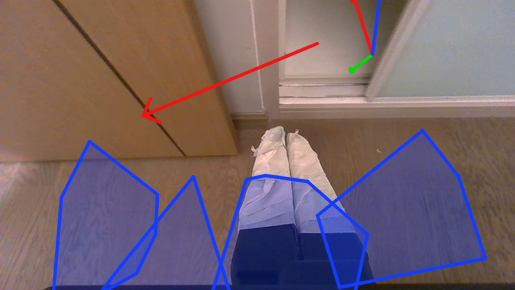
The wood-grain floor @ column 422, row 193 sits 700 mm from the camera.
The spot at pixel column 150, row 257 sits 691 mm from the camera.
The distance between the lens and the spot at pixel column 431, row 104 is 752 mm.
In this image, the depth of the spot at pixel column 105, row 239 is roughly 722 mm.
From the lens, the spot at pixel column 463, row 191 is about 693 mm away.
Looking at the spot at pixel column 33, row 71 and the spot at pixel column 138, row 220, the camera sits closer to the spot at pixel column 33, row 71.
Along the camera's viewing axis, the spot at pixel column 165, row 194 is 764 mm out.
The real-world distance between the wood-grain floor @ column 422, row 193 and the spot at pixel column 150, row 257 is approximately 750 mm.
